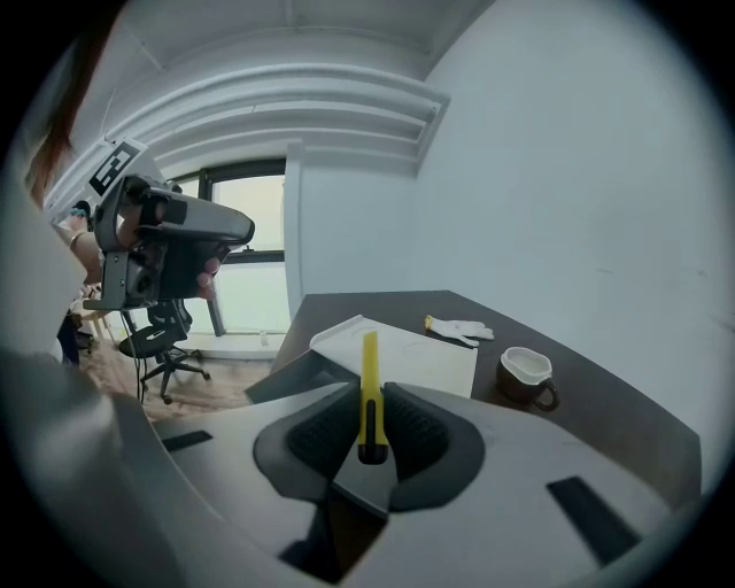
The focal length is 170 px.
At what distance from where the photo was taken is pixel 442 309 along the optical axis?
69.3 centimetres

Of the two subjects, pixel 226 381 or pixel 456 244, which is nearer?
pixel 456 244

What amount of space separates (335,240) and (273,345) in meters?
1.19

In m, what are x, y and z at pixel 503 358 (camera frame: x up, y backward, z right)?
(-0.115, -0.270, 0.252)

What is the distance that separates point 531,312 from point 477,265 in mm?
359

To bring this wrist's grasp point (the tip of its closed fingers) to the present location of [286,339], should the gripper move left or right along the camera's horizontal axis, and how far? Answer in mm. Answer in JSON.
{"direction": "left", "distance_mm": 219}

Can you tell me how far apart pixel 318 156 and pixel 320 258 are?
0.86m

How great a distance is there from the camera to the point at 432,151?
1.05m

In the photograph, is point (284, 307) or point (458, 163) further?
point (284, 307)

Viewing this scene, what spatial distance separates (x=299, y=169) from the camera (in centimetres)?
113.7

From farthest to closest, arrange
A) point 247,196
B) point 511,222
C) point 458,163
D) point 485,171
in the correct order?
1. point 247,196
2. point 458,163
3. point 485,171
4. point 511,222

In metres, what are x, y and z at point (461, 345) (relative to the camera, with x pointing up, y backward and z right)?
(-0.127, -0.429, 0.246)

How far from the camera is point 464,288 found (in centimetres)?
89.8

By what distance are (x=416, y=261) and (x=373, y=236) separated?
0.42 meters

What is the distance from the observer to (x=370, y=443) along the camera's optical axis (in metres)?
0.09

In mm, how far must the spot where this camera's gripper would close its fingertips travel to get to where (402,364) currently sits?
156

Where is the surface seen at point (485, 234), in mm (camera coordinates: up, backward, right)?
(307, -728, 561)

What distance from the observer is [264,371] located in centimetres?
136.1

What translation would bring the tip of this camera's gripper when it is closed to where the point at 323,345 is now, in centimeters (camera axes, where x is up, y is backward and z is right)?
(-2.8, -18.1, -7.3)

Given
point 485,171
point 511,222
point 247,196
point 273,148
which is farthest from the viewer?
point 247,196

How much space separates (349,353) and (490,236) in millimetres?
824

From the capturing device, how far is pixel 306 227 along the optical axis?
1.31 metres

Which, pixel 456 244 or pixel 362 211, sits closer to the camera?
pixel 456 244

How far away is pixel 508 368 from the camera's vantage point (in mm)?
249

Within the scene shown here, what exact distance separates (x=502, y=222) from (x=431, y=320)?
576 millimetres

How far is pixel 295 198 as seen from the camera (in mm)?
1204

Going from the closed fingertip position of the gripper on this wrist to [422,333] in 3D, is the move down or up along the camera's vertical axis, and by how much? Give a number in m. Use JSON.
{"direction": "down", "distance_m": 0.052}
